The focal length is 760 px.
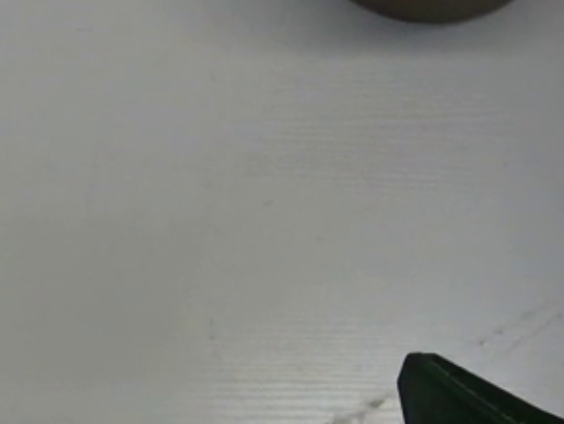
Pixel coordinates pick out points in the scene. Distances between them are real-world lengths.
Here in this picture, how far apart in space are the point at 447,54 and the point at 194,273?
0.211m

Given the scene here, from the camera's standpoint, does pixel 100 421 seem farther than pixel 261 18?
No

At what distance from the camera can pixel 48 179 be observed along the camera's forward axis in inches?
18.18

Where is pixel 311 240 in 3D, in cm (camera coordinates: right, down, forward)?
(1.6, 1.7, 44.6)

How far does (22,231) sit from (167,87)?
0.430 ft

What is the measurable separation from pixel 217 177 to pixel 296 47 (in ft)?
0.339

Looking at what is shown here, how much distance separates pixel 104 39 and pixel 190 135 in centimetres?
9.6

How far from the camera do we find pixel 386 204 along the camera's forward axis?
0.455 m

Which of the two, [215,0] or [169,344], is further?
[215,0]

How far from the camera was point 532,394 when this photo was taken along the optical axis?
1.356 feet

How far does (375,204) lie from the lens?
45.5cm

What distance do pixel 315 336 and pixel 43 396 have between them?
0.158m

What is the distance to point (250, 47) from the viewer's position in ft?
1.630

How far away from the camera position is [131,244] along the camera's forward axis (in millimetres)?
445

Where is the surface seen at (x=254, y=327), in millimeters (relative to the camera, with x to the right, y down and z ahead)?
(-16, 65, 427)

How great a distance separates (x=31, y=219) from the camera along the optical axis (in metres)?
0.451

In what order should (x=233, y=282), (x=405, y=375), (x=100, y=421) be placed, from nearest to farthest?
(x=405, y=375) → (x=100, y=421) → (x=233, y=282)

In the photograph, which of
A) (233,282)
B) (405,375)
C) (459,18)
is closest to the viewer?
(405,375)

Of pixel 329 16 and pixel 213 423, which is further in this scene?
pixel 329 16

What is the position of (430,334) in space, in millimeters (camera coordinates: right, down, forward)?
(81, 68, 425)

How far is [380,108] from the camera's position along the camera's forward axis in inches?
18.86

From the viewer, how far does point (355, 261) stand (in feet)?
1.449

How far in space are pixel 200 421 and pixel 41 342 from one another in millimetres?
104
